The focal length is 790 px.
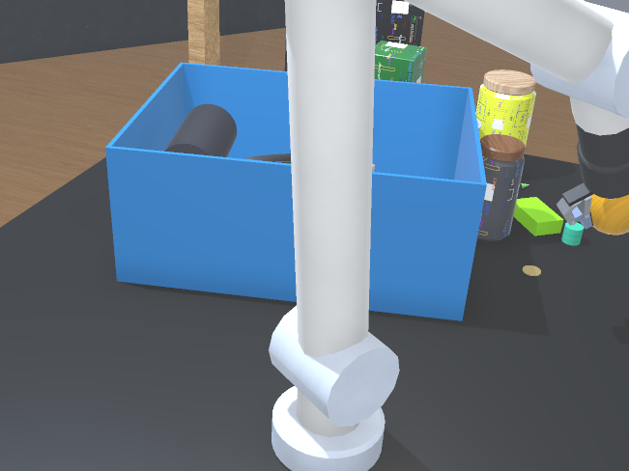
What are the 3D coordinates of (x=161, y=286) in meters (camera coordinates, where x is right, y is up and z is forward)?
(-0.177, -0.059, 0.917)

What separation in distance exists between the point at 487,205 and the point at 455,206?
21.3cm

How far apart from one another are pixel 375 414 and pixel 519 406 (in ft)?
0.53

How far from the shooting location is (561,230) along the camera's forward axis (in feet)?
3.57

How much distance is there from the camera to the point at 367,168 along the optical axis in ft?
1.81

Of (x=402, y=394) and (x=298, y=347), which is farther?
(x=402, y=394)

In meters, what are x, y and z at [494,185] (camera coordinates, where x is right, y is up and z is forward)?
(0.227, 0.063, 1.005)

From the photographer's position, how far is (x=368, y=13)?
490mm

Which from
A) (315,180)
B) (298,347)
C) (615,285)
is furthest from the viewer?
(615,285)

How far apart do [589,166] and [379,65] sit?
423mm

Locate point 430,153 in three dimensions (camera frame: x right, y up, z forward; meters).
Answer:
(0.162, 0.114, 1.113)

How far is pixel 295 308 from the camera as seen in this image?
0.67 metres

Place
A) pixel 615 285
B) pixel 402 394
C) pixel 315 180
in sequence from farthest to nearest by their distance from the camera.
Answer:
pixel 615 285 → pixel 402 394 → pixel 315 180

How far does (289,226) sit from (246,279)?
0.288 ft

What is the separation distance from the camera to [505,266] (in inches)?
39.24

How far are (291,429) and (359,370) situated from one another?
0.10 m

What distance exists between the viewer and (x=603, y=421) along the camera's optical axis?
2.496 feet

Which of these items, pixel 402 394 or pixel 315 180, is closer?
pixel 315 180

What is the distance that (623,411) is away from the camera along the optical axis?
77.4 centimetres

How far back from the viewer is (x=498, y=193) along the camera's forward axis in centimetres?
100.9

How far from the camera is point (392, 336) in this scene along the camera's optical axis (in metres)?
0.86

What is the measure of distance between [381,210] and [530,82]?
447mm
